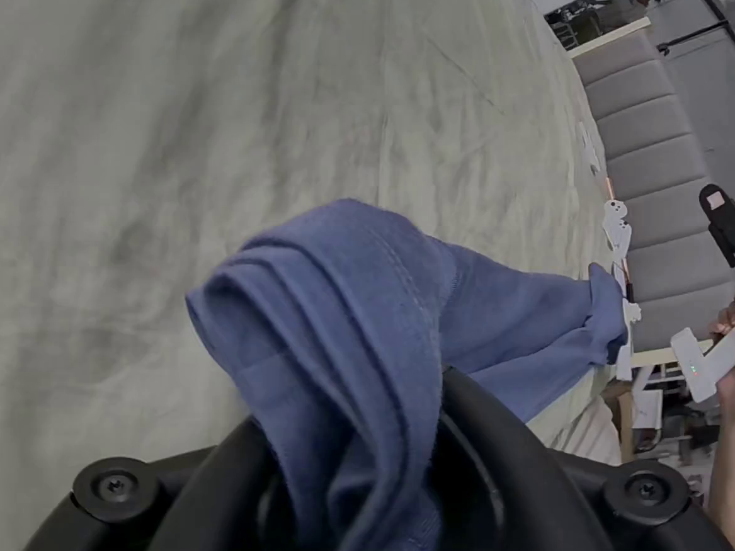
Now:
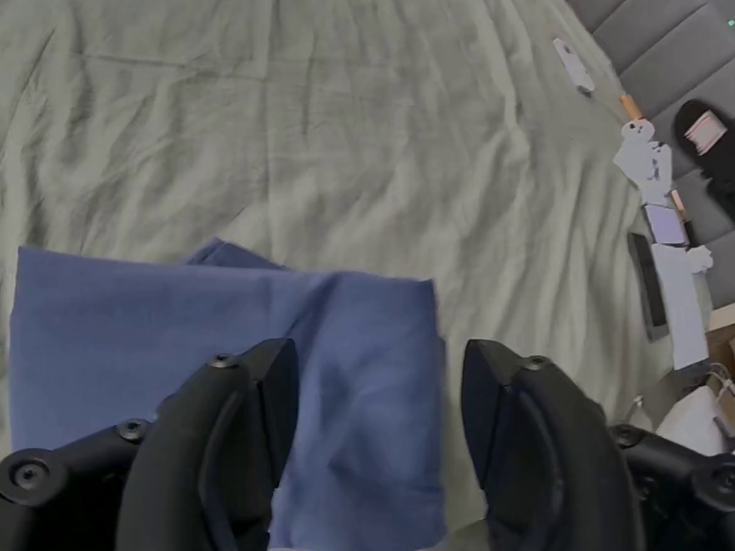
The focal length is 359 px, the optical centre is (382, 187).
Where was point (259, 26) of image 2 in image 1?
[479, 66]
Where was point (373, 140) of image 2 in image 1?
[530, 178]
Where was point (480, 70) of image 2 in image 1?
[556, 140]
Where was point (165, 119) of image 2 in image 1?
[461, 124]
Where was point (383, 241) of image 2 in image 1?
[538, 246]
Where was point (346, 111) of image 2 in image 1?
[520, 154]
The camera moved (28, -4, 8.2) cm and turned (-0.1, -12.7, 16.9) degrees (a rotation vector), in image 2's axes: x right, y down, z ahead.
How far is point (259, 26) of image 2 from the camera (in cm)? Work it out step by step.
Match in image 1: (479, 66)
Lens distortion: too large to triangulate
Depth ≈ 31.1 cm
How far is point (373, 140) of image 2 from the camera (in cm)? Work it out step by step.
Match in image 1: (530, 178)
Lens distortion: too large to triangulate
Depth ≈ 30.8 cm
